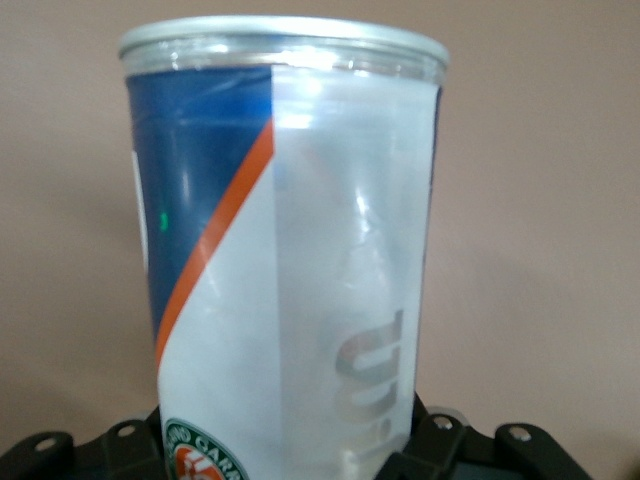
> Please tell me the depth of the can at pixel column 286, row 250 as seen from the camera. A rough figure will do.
0.09 metres
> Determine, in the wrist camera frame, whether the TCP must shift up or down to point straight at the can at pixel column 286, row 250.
up
